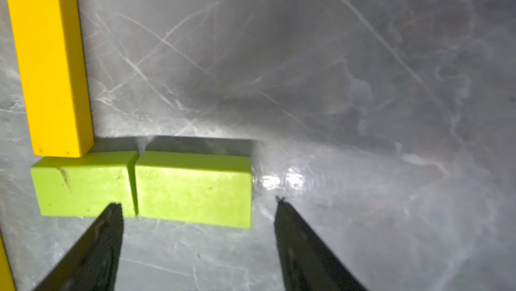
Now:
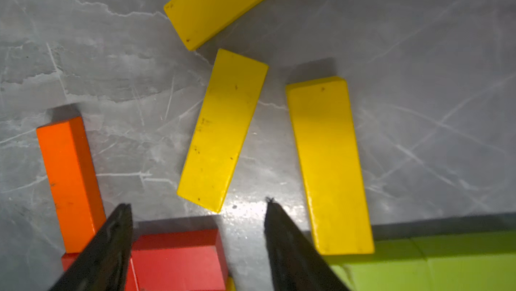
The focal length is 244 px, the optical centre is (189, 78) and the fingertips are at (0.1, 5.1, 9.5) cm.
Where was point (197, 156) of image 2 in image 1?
out of view
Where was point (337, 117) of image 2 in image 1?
[48, 14]
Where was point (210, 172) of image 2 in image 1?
out of view
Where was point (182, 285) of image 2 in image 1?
out of view
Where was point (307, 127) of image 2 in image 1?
[22, 22]
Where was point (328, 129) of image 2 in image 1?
[40, 26]
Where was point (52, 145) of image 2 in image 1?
out of view
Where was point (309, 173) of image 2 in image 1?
[25, 72]
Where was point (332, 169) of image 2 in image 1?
[45, 72]
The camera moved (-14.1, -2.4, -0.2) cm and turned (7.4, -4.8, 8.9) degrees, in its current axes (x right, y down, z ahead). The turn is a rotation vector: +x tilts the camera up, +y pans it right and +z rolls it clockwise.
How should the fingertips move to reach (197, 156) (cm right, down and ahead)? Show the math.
In image 1: out of view, so can't triangulate
Depth ≈ 15.0 cm
Right of the camera ≈ 0.5 cm
Down from the camera ≈ 4.5 cm
From the fingertips = (right, down, depth) - fingertips = (0.5, 4.5, 15.0) - (0.1, 5.1, 9.5) = (0.4, -0.6, 5.5) cm
Between the fingers? no
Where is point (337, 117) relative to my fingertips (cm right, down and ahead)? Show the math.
In image 1: (48, 14)
Lens distortion: small
Corrected for the turn = (48, 14) rotated by (-7.4, 4.8, -8.9) degrees = (71, 68)
Disparity in x = 71 - 337 = -266 px
Pixels from centre = 71 - 189 = -118 px
Depth = (focal length × move right - pixels from centre × move ahead) / disparity = (244 × (-14.1) - (-118) × (-0.2)) / (-266) = (-3440.4 - 23.6) / (-266) = -3464 / (-266) = 13.0 cm
Right of the camera = (x - centre x) × depth / focal length = (337 - 189) × 13.0 / 244 = 7.9 cm
Down from the camera = (y - centre y) × depth / focal length = (117 - 78) × 13.0 / 244 = 2.1 cm
From the fingertips = (right, down, depth) - fingertips = (7.9, 2.1, 13.0) - (0.1, 5.1, 9.5) = (7.8, -3.0, 3.5) cm
Between the fingers? no
